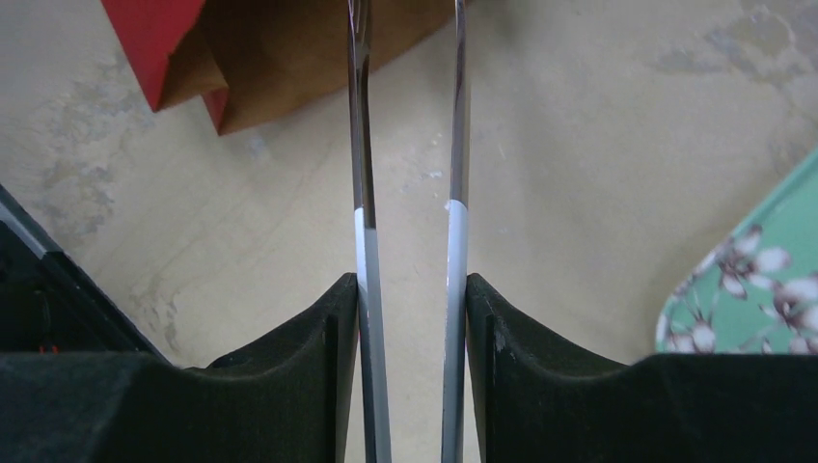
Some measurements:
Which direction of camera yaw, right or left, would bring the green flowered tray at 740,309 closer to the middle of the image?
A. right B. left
A
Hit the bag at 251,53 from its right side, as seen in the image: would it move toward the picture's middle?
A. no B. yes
A
